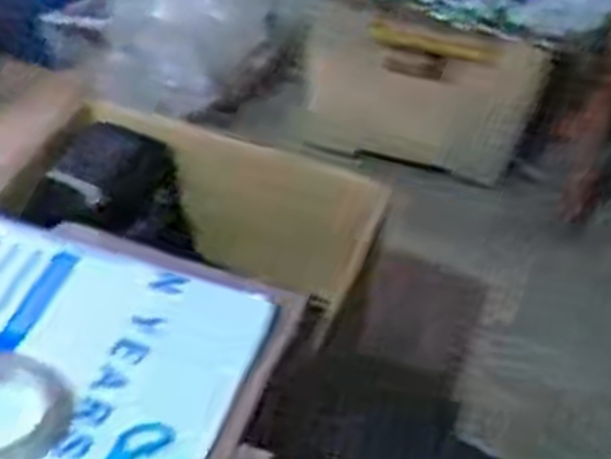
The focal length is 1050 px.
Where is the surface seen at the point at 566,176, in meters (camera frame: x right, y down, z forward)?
(0.416, -0.085, 1.710)

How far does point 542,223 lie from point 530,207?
0.04 metres

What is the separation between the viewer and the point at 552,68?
1.54m

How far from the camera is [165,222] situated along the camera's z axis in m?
1.18

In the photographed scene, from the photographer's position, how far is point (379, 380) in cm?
132.5

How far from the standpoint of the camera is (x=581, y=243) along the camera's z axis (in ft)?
5.55

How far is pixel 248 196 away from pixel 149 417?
0.45 meters

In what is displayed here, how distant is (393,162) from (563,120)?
0.875 feet

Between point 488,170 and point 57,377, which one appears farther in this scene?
point 488,170

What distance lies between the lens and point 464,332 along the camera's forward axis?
1.43 metres

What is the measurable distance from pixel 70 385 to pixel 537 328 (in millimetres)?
873

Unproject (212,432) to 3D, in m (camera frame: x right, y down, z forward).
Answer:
(-0.063, 0.137, 0.715)

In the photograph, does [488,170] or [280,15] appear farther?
[488,170]

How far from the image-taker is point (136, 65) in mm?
1642

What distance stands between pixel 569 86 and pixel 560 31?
0.766 feet

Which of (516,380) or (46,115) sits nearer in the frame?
(516,380)

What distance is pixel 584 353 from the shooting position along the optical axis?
1.45 metres

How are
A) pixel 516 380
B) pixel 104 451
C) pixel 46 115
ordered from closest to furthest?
pixel 104 451, pixel 516 380, pixel 46 115

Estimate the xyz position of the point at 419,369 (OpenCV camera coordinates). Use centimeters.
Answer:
(14.6, 18.0, 138.0)

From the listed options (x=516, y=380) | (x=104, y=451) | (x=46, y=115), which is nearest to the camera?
(x=104, y=451)

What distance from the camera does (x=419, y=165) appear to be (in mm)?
1665

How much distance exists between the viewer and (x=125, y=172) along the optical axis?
44.22 inches

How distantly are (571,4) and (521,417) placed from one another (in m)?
0.53
